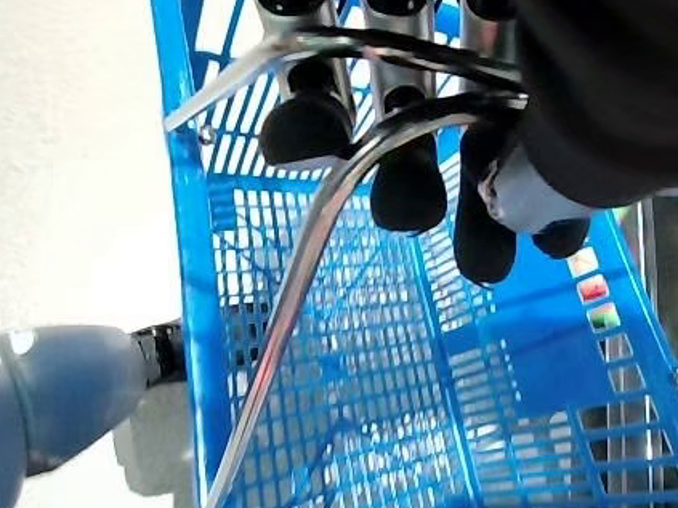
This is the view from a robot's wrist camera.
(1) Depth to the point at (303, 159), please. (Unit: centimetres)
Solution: 12.3 cm.
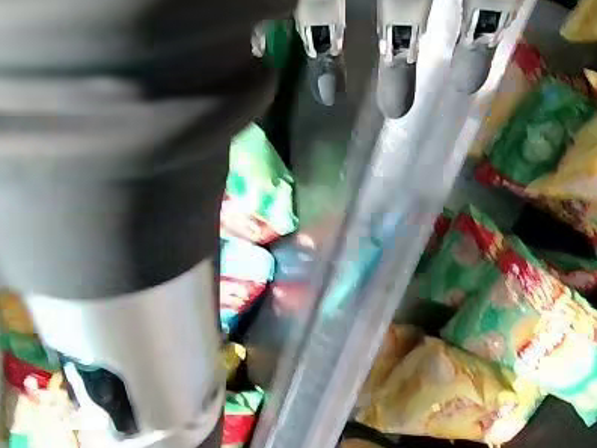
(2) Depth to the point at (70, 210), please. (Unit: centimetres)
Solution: 5.7 cm.
